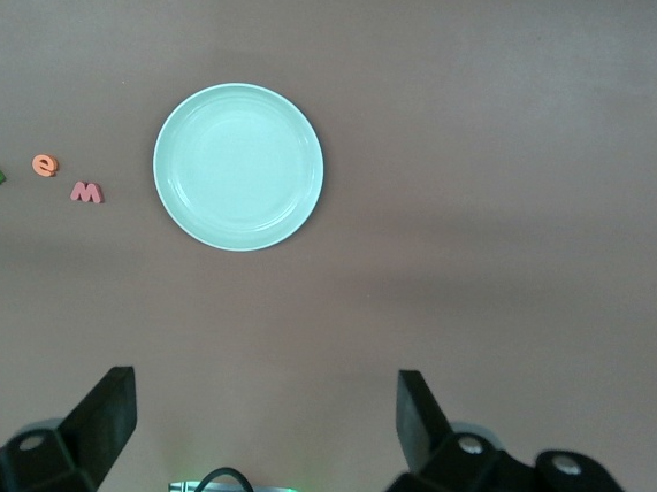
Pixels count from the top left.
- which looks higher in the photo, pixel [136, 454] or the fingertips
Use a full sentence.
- In the photo, the fingertips appear higher than pixel [136, 454].
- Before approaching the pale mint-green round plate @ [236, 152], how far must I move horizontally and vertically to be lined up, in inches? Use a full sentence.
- The horizontal and vertical correction to target the pale mint-green round plate @ [236, 152] is 2.4 inches left and 3.7 inches up.
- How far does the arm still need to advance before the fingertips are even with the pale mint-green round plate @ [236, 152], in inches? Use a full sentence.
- Moving straight along its axis, the tool tip reaches the level of the pale mint-green round plate @ [236, 152] after 15.3 inches.
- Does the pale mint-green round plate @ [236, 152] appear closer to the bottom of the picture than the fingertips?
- No.
